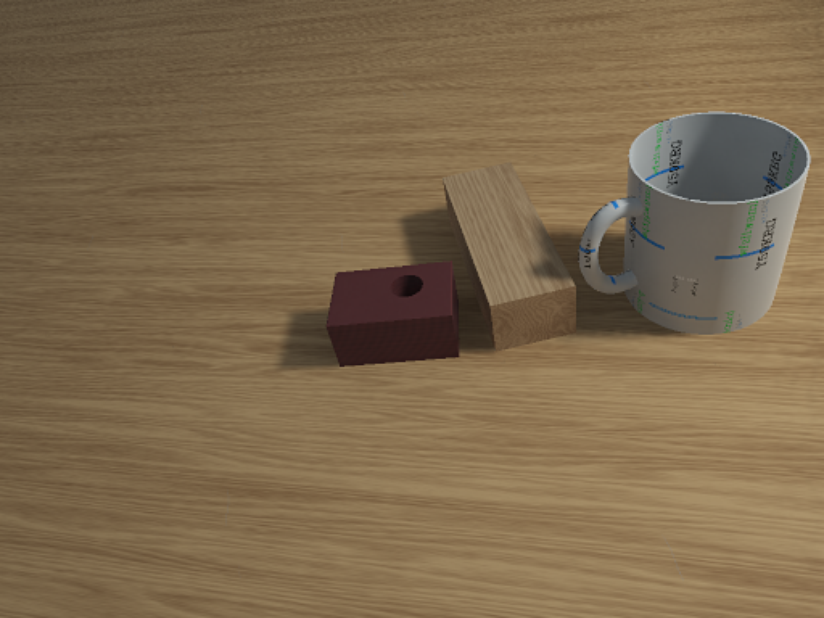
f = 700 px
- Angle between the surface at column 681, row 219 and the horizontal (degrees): 90
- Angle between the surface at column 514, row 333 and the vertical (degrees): 0
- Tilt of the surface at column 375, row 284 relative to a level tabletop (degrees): 0
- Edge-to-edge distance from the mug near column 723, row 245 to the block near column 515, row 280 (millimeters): 6
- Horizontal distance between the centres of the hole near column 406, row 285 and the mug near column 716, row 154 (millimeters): 165
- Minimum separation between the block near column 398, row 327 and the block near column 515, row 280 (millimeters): 11
